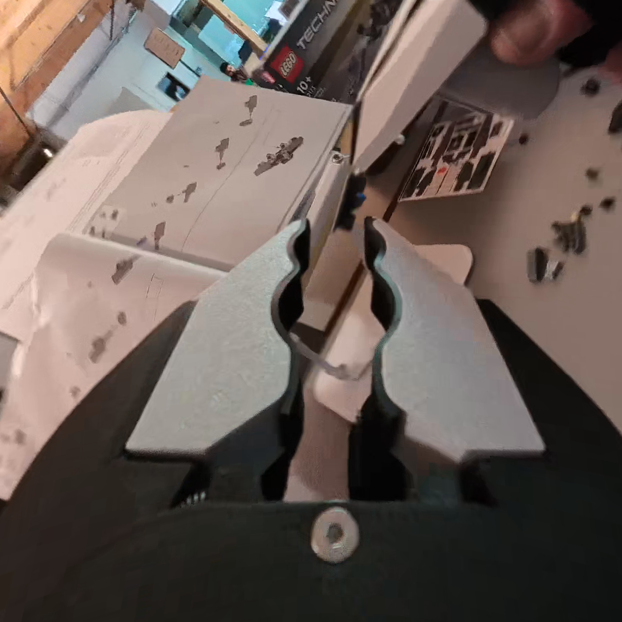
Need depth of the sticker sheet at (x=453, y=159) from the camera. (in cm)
51.8 centimetres from the camera.
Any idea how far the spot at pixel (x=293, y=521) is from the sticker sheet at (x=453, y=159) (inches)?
Around 22.1 inches.
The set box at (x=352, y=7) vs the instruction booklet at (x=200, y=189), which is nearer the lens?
Closer: the instruction booklet
